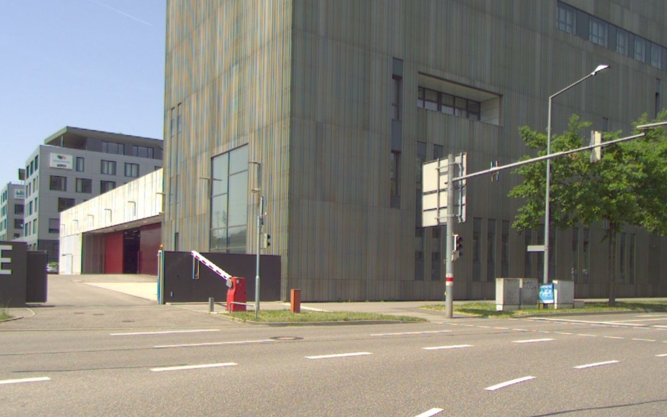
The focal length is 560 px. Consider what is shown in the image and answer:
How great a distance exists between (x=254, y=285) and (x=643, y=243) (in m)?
37.0

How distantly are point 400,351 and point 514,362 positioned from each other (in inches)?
85.5

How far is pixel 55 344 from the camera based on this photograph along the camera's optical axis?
10.8m

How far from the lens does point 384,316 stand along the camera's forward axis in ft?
63.5

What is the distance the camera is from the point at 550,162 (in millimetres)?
30049

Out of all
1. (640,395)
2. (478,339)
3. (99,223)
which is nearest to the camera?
(640,395)

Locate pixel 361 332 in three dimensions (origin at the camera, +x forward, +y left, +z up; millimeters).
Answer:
(14143, -682, -3005)

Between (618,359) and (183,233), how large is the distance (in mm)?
30964

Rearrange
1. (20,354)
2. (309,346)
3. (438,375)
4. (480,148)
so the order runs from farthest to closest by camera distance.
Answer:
(480,148), (309,346), (20,354), (438,375)

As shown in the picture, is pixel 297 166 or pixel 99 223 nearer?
pixel 297 166

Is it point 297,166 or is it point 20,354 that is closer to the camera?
point 20,354

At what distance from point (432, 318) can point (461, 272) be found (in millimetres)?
15123

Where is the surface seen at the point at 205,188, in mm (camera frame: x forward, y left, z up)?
(34524, 7953, 1205)

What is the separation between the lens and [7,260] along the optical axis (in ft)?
63.9

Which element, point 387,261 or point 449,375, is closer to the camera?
point 449,375

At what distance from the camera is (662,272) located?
48.1 metres

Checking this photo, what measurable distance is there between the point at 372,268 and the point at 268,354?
66.2 ft

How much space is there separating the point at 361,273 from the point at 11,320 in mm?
17822

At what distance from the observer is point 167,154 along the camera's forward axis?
40.3 meters

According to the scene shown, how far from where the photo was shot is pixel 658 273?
47.7m

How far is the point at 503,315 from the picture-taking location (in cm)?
2104

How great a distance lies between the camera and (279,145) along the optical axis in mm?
27836

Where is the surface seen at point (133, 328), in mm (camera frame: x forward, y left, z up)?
(14244, 5261, -3021)
